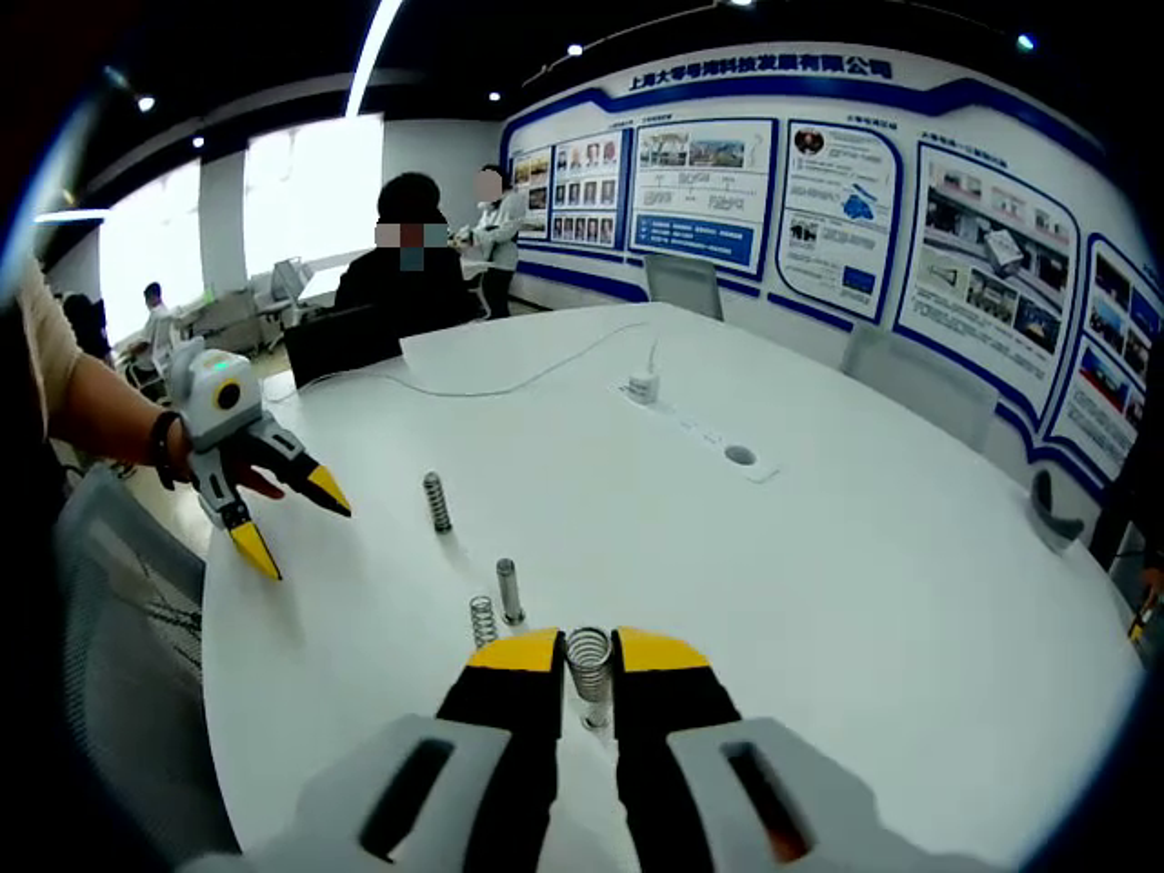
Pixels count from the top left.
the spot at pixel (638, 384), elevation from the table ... 3.2 cm
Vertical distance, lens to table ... 23.6 cm
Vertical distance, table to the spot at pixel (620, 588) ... 0.0 cm
